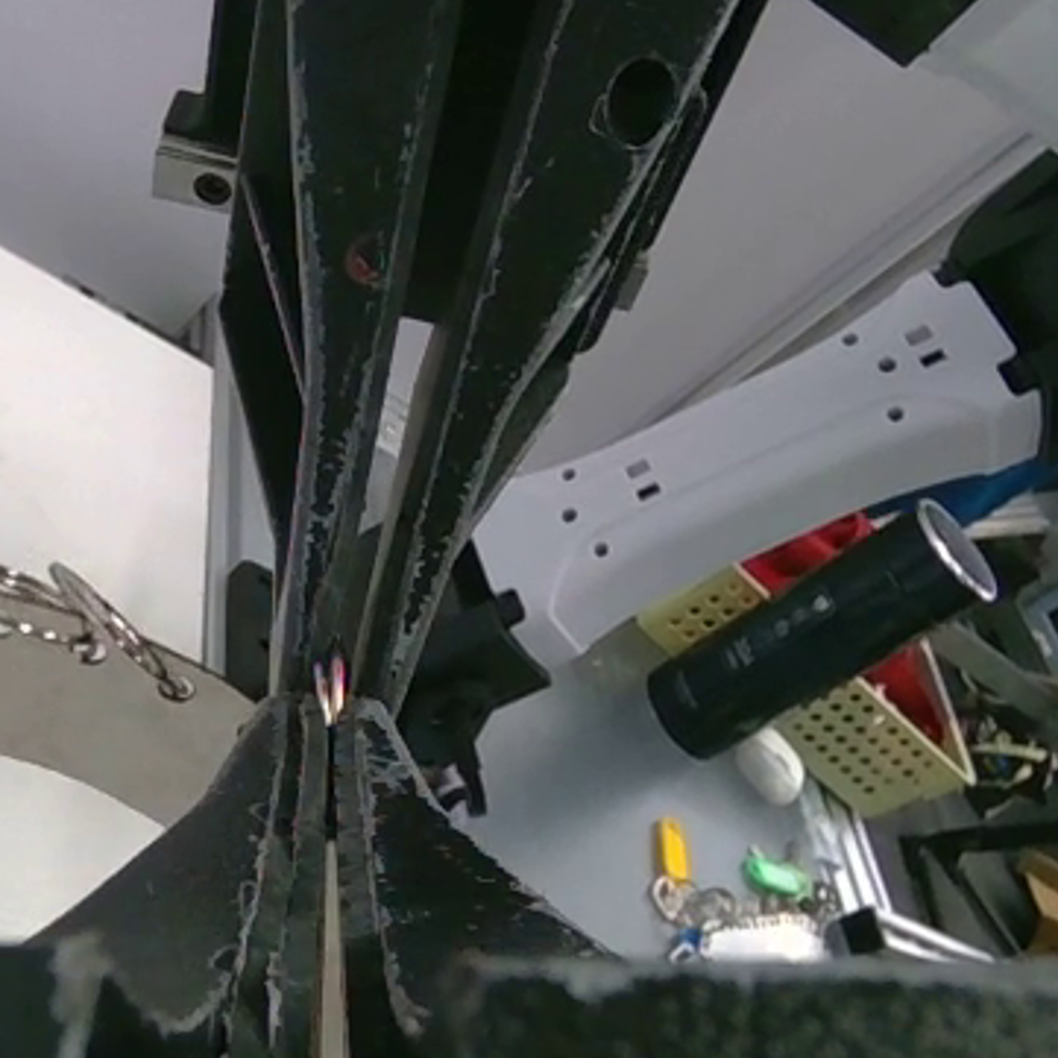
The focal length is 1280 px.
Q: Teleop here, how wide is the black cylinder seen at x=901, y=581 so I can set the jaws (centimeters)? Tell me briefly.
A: 6.7cm wide.
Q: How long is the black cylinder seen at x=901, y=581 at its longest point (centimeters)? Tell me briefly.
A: I'd guess 21.4cm.
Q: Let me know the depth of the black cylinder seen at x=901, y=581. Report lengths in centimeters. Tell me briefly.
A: Approximately 73.8cm.
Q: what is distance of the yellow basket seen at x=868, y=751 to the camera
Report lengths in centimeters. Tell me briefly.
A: It's about 90.7cm away.
